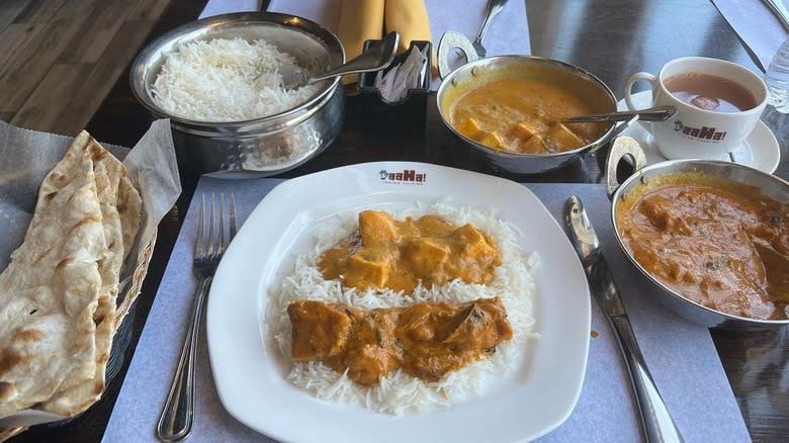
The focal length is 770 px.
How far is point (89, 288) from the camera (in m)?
0.529
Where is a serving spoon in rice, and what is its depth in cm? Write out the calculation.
Pixel: (351, 67)
Opposite edges: (256, 80), (397, 47)
Apparent size = √((397 − 256)² + (80 − 47)²) = 145 px
Actual size ≈ 12.9 cm
Depth = focal length × actual size ÷ apparent size = 770 × 12.9 ÷ 145 = 68.5 cm
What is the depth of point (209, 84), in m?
0.706
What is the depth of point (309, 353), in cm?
54.4
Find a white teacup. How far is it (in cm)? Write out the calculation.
Pixel: (696, 119)
Opposite edges: (627, 106), (763, 110)
Apparent size = √((763 − 627)² + (110 − 106)²) = 136 px
Actual size ≈ 11.7 cm
Depth = focal length × actual size ÷ apparent size = 770 × 11.7 ÷ 136 = 66.2 cm
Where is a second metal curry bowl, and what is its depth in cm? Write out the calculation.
Pixel: (687, 167)
Opposite edges: (626, 137), (746, 329)
Apparent size = √((746 − 626)² + (329 − 137)²) = 226 px
Actual size ≈ 18.3 cm
Depth = focal length × actual size ÷ apparent size = 770 × 18.3 ÷ 226 = 62.3 cm
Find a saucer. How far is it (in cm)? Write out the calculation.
Pixel: (743, 154)
Opposite edges: (616, 107), (780, 156)
Apparent size = √((780 − 616)² + (156 − 107)²) = 171 px
Actual size ≈ 15.4 cm
Depth = focal length × actual size ÷ apparent size = 770 × 15.4 ÷ 171 = 69.3 cm
